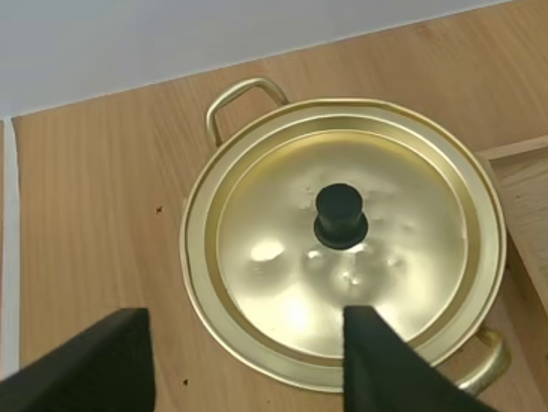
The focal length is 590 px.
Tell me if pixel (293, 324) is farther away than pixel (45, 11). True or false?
False.

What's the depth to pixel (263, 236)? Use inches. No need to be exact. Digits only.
12

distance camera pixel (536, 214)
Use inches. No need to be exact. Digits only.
14

